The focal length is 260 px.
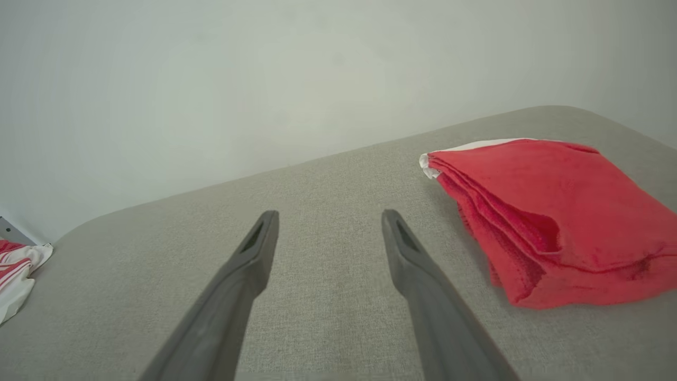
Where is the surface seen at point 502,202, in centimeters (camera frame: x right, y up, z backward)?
(11.3, -0.9, -17.4)

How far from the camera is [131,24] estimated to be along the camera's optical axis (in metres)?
0.469

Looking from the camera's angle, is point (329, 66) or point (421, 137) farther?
point (329, 66)

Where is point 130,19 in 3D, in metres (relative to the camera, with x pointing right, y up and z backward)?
(-0.391, 0.321, -0.464)

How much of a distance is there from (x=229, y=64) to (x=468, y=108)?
1.642ft

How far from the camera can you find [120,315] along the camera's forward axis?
257 millimetres

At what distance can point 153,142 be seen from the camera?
1.981 feet

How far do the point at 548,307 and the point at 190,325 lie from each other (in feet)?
0.640

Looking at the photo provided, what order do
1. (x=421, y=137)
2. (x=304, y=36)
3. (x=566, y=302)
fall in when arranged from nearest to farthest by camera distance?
1. (x=566, y=302)
2. (x=421, y=137)
3. (x=304, y=36)

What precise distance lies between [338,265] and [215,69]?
48.4 centimetres

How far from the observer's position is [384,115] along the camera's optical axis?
555 mm

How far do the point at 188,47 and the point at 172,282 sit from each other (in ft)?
1.471

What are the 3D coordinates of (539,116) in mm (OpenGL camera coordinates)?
(317, 114, -394)

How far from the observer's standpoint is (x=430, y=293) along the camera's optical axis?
0.071 m

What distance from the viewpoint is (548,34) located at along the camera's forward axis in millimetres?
461

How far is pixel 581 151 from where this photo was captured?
0.227 m

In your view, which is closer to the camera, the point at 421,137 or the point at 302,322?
the point at 302,322

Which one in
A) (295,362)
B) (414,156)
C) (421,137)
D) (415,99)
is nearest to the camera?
(295,362)

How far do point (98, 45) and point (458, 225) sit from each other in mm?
718

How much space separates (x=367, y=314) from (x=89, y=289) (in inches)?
13.82

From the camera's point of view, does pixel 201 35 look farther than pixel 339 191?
Yes

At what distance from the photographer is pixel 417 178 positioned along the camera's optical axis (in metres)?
0.310

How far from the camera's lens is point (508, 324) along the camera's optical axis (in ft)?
0.549
